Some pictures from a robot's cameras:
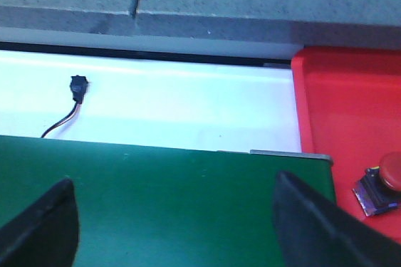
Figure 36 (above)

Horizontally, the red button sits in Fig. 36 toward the right.
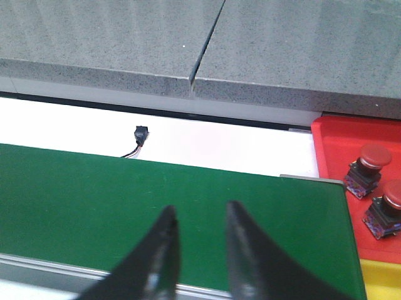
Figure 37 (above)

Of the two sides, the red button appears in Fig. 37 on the right.
